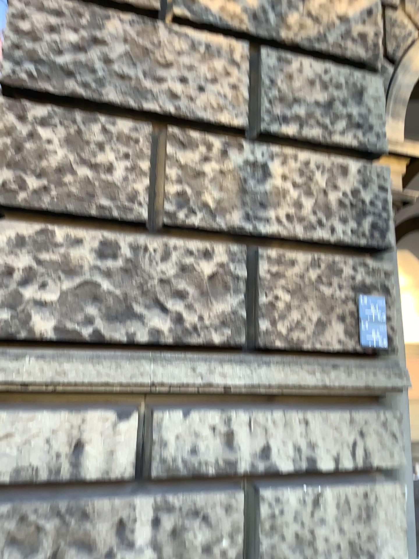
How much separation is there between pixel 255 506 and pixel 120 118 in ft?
5.70

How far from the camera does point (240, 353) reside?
6.44 feet

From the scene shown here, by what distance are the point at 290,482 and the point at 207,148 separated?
150cm

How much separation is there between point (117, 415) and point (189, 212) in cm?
90

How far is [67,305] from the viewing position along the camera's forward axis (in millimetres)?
1794

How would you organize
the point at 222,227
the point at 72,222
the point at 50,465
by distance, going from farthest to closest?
the point at 222,227
the point at 72,222
the point at 50,465

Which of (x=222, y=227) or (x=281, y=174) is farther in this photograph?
(x=281, y=174)

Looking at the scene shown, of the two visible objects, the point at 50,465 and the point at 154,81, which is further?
the point at 154,81

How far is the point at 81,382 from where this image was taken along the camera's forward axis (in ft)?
5.71

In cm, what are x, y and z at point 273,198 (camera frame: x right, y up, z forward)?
(30, 35, 215)

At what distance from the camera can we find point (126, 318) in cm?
186

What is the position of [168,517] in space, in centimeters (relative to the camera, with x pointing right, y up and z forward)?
(-15, -93, 176)

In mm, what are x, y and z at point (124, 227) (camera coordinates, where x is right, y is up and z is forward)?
(-359, 197, 1972)

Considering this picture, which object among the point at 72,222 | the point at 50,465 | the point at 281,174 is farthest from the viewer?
the point at 281,174

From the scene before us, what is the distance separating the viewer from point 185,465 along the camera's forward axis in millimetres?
1816

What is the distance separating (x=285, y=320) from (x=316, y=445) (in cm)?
54

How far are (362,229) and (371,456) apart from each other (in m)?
1.05

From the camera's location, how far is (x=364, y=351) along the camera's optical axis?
213 centimetres

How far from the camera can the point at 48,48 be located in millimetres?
1962

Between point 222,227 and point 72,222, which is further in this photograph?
point 222,227

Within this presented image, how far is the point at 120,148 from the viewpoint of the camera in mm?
1995

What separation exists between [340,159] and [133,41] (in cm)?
114

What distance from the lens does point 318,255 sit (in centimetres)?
218
